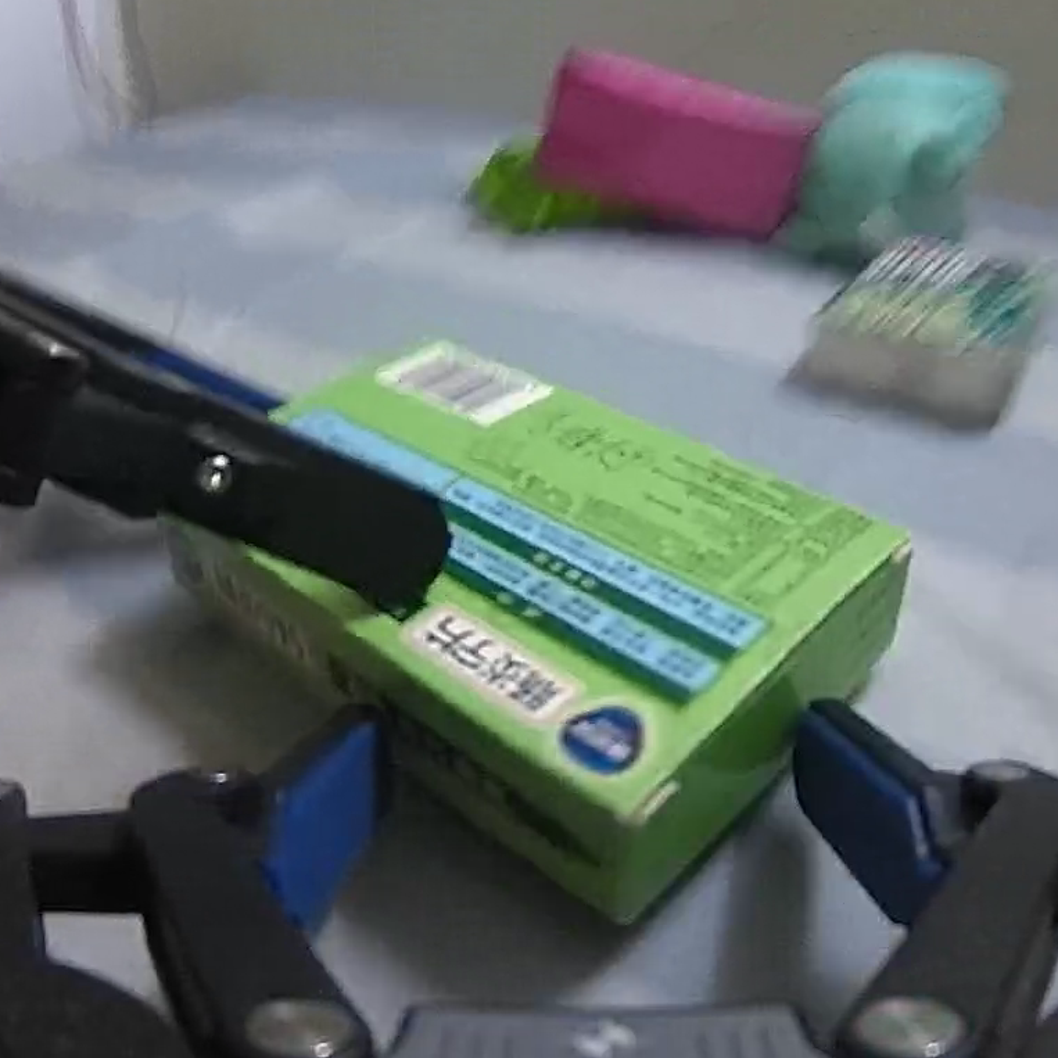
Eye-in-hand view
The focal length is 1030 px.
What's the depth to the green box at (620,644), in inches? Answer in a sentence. Seen from the camera, the green box at (620,644) lies at a depth of 4.9 in.
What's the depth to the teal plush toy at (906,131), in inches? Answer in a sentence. Seen from the camera, the teal plush toy at (906,131) lies at a depth of 13.1 in.
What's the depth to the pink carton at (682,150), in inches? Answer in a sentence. Seen from the camera, the pink carton at (682,150) lies at a depth of 14.5 in.
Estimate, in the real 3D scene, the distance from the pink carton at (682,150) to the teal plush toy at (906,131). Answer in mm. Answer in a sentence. Going straight from the pink carton at (682,150) to the teal plush toy at (906,131) covers 83 mm.
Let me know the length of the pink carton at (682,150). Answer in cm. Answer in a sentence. The estimated length of the pink carton at (682,150) is 9.8 cm.
